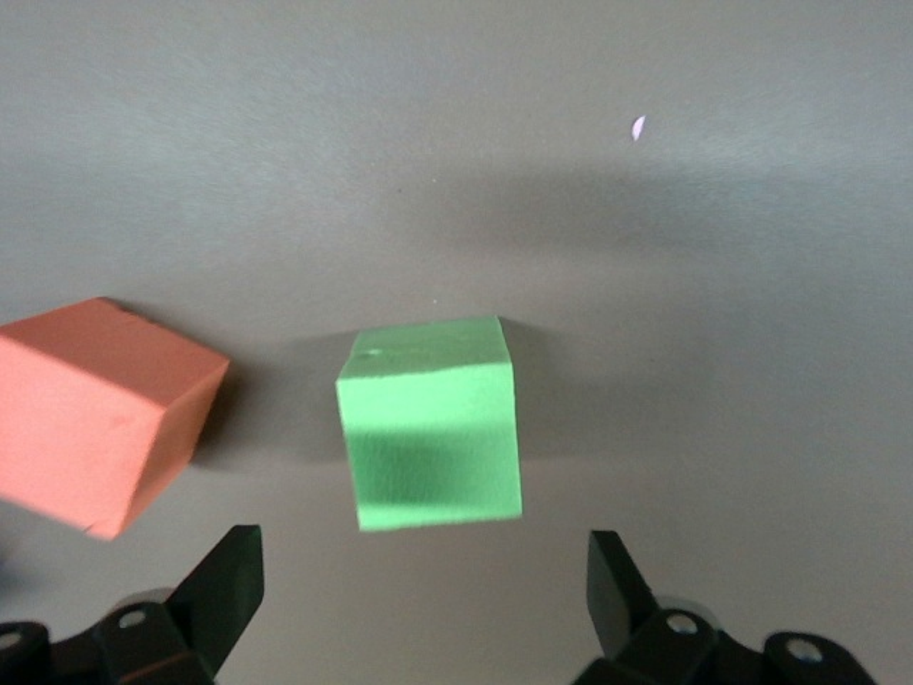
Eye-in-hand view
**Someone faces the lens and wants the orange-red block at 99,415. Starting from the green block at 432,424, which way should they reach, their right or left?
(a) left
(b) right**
b

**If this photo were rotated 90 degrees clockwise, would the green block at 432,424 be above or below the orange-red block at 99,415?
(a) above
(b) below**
b

